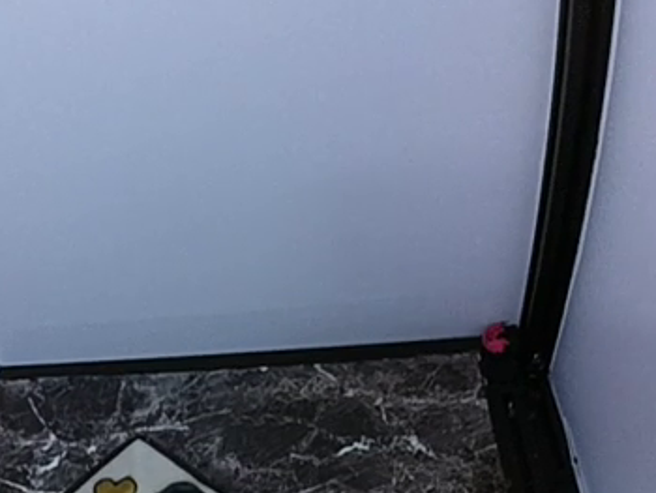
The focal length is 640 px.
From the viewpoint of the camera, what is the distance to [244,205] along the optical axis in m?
0.49

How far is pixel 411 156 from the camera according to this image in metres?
0.47

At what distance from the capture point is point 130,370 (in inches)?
22.20

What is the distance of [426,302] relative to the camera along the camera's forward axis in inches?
21.81

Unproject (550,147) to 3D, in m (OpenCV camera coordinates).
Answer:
(0.161, -0.074, 0.448)

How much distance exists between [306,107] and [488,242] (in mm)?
187

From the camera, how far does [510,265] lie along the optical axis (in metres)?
0.53

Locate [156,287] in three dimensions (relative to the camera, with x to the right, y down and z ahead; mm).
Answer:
(-147, 34, 537)

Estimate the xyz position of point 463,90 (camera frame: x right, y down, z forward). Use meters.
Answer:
(0.095, -0.110, 0.437)

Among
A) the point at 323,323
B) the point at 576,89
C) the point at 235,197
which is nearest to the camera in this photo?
the point at 576,89

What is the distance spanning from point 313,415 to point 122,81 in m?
0.30

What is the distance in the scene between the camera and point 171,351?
580 millimetres

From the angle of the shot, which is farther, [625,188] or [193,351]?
[193,351]

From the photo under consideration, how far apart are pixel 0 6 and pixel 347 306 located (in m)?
0.37

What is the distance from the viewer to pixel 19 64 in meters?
0.41

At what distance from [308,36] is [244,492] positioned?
1.080 ft

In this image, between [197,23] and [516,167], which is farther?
[516,167]

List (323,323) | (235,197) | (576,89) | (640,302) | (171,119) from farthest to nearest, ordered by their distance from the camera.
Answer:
(323,323), (235,197), (171,119), (576,89), (640,302)

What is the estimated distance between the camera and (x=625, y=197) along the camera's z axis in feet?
1.27

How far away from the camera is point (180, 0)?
0.39 metres

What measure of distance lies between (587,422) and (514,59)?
0.889 feet

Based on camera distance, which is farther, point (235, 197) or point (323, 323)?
point (323, 323)

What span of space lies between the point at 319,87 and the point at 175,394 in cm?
28.7
